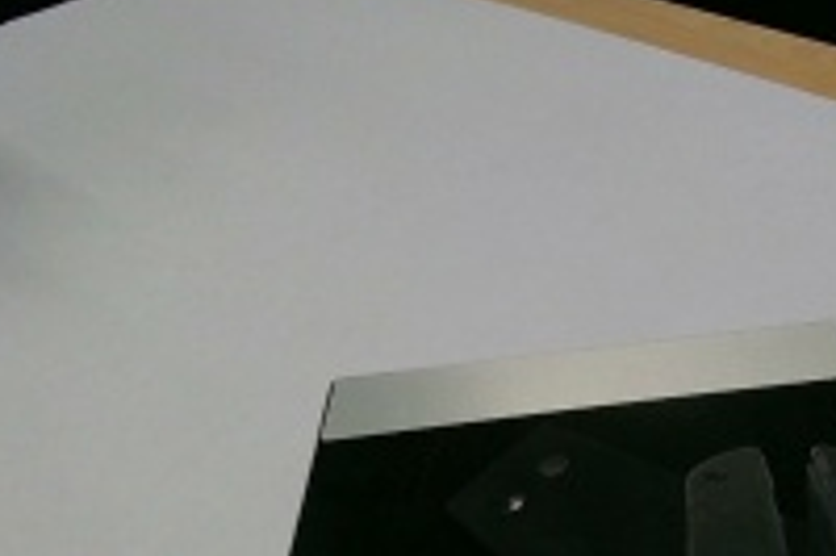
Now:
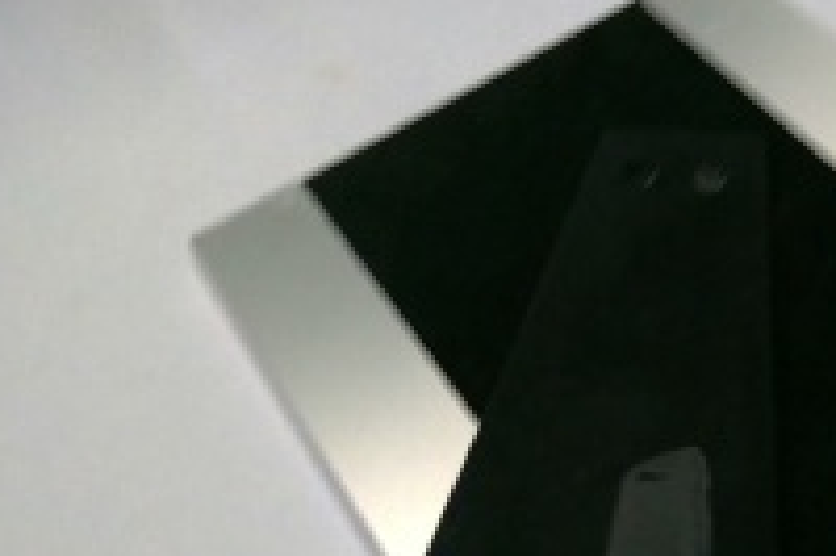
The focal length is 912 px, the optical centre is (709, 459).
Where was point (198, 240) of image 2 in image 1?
out of view
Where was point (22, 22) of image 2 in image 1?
out of view
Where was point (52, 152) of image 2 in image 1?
out of view
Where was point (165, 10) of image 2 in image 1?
out of view
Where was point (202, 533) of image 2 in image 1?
out of view
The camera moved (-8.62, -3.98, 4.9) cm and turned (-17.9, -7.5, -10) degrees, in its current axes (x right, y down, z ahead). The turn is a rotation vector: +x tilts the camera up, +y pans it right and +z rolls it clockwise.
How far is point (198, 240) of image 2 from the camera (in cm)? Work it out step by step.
In image 1: out of view, so can't triangulate
Estimated depth ≈ 21.4 cm
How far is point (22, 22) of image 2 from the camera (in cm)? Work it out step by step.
In image 1: out of view, so can't triangulate
Estimated depth ≈ 25.3 cm
